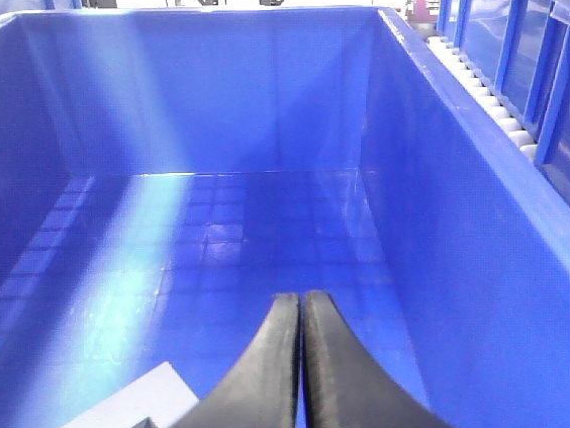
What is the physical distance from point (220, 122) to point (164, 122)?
0.057 m

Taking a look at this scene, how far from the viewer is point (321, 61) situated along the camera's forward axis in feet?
1.574

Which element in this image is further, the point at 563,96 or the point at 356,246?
the point at 563,96

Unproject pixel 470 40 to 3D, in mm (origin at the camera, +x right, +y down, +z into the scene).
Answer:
(295, -275, 790)

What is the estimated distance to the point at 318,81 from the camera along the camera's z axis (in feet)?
1.611

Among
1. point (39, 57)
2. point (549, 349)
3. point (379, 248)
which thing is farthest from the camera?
point (39, 57)

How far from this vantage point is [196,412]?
72 millimetres

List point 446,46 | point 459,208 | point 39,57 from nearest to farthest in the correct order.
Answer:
1. point 459,208
2. point 39,57
3. point 446,46

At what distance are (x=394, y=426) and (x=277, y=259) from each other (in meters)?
0.360

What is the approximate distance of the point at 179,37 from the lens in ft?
1.532

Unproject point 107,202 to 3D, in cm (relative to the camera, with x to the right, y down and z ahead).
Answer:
(-17.6, -1.1, 50.7)

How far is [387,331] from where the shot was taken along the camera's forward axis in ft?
1.169

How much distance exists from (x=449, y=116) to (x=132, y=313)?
0.858 ft

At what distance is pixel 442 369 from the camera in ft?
0.940

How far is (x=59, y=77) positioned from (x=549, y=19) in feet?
1.626

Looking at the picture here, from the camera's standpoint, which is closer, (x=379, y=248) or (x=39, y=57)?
(x=379, y=248)

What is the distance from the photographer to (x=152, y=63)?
18.89 inches

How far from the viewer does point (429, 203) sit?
12.04 inches

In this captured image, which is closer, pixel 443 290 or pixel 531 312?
pixel 531 312

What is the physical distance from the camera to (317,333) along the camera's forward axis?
0.096 m

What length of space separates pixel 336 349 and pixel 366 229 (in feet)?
1.219

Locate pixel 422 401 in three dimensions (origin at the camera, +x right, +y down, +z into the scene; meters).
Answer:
(0.084, 0.114, 0.309)

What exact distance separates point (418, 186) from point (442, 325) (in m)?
0.091
